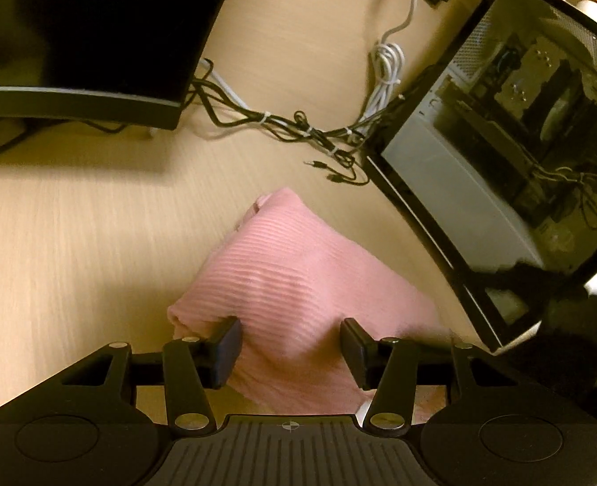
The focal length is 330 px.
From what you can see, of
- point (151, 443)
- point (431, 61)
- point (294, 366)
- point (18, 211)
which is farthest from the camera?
point (431, 61)

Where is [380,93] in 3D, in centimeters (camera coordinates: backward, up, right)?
(-47.4, 23.1, 12.9)

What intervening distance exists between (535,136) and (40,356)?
0.517m

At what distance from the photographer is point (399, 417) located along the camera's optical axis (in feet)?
0.205

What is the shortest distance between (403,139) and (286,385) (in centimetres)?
41.6

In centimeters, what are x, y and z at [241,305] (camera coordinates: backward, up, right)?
(-14.9, -2.8, -2.6)

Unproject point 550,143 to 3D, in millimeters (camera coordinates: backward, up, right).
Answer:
(-312, 122, 312)

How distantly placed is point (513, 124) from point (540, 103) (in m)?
0.049

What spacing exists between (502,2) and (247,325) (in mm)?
506

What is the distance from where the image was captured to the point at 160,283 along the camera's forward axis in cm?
20.8

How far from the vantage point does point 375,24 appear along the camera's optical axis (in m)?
0.392

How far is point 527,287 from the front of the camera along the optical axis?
334 millimetres

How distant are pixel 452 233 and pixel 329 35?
310 mm

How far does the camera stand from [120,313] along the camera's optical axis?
180mm

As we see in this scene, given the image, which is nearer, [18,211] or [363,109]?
[18,211]

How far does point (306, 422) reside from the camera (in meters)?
0.062

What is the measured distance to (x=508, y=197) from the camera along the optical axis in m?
0.358

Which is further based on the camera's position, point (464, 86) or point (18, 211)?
point (464, 86)

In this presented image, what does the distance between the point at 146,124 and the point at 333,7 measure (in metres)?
0.325

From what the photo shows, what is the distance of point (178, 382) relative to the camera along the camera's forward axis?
7.5 centimetres

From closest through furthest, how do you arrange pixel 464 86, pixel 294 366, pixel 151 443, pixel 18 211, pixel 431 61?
pixel 151 443
pixel 294 366
pixel 18 211
pixel 464 86
pixel 431 61

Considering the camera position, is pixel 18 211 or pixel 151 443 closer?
pixel 151 443

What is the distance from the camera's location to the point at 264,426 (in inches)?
2.36
